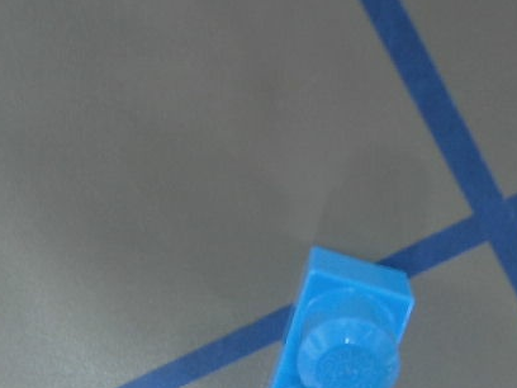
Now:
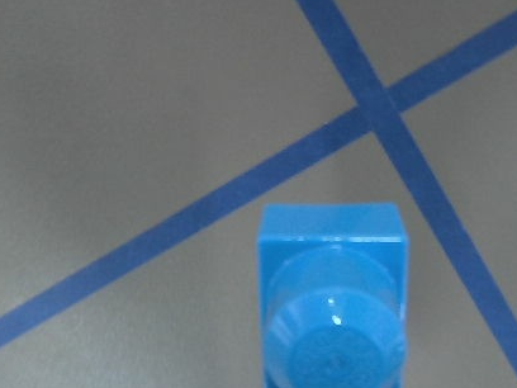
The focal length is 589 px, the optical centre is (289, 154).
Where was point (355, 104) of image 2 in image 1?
[471, 214]
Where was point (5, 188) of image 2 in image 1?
[94, 279]
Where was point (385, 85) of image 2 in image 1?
[505, 196]
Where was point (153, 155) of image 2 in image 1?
[252, 254]
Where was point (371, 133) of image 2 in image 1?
[486, 244]
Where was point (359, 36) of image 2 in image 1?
[481, 143]
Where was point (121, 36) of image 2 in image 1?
[228, 132]
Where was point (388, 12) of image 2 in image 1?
[515, 120]
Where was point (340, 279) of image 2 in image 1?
moved
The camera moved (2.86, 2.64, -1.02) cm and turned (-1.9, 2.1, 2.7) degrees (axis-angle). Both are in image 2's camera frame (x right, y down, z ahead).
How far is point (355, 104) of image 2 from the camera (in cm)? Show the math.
Match in image 1: (471, 214)
Lens distortion: small
With the camera's turn undone = (471, 214) rotated by (1.9, -2.1, -2.7) degrees = (449, 186)
Disparity in x = 449 − 355 = 94 px
Pixels from centre = 449 − 289 = 160 px
Depth = (focal length × move right − pixels from centre × move ahead) / disparity = (589 × 2.86 − 160 × (-1.02)) / 94 = (1684.54 − (-163.2)) / 94 = 1847.74 / 94 = 19.7 cm
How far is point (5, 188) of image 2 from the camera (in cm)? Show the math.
Match in image 1: (94, 279)
Lens distortion: small
With the camera's turn undone = (94, 279) rotated by (1.9, -2.1, -2.7) degrees = (77, 270)
Disparity in y = 270 − 188 = 82 px
Pixels from centre = 270 − 154 = 116 px
Depth = (focal length × move down − pixels from centre × move ahead) / disparity = (589 × 2.64 − 116 × (-1.02)) / 82 = (1554.96 − (-118.32)) / 82 = 1673.28 / 82 = 20.4 cm
